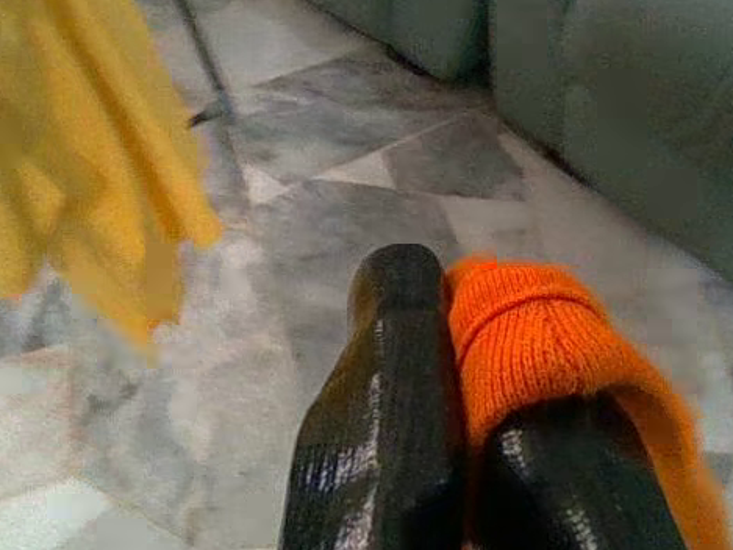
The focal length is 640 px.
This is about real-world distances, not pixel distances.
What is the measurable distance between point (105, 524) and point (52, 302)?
0.364 metres

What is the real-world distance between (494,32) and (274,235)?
49.8 centimetres

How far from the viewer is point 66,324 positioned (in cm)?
97.7

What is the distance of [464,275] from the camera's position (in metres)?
0.076

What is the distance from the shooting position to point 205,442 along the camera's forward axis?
859 millimetres

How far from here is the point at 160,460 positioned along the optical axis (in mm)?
850

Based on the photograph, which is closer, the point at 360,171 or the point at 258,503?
the point at 258,503

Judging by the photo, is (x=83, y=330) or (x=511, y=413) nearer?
(x=511, y=413)

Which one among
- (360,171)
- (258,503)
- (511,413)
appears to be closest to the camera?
(511,413)

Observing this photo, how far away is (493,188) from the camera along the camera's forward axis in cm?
109.7

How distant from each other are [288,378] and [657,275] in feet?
1.936

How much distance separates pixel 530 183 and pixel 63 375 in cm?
79.7

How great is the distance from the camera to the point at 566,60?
0.879 meters

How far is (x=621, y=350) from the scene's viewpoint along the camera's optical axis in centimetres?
6.3

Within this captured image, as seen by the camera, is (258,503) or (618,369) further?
(258,503)

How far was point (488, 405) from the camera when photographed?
0.062 meters

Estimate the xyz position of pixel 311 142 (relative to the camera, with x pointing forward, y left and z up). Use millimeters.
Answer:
(1175, 101, 245)

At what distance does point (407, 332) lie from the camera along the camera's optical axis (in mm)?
67

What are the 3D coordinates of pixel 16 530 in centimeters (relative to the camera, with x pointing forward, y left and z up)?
(81.3, 42.5, -31.0)

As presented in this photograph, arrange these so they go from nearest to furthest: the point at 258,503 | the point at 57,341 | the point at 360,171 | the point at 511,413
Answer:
the point at 511,413 → the point at 258,503 → the point at 57,341 → the point at 360,171

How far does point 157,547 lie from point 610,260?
0.757 meters

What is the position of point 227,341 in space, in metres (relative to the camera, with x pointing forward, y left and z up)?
(0.941, 0.201, -0.096)

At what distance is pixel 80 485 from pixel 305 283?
39.9 centimetres
